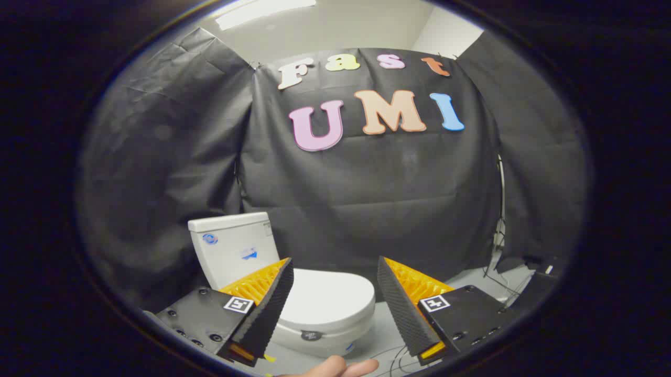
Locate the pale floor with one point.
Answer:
(385,335)

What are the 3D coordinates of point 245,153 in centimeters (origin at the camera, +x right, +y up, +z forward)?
(-56.0, 28.7, 88.1)

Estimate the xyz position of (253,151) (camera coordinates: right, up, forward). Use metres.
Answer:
(-0.499, 0.291, 0.878)

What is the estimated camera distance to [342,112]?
80.6cm

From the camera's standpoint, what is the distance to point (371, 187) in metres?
0.807

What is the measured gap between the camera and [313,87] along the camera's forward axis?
32.62 inches

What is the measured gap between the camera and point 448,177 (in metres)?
0.761

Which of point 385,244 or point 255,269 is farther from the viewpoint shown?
point 385,244

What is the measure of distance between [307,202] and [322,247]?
0.283 metres

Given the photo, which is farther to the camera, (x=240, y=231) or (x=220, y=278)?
(x=240, y=231)

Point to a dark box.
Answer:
[540, 285]

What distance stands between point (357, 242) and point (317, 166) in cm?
47.6

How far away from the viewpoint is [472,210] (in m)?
0.756

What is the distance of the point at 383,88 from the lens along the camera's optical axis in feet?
2.519

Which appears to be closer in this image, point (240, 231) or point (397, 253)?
point (240, 231)

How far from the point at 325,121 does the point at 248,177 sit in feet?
1.814

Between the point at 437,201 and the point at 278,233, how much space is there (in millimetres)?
863

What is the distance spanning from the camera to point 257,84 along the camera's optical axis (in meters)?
0.875

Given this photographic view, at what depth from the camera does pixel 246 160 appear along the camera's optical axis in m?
0.879
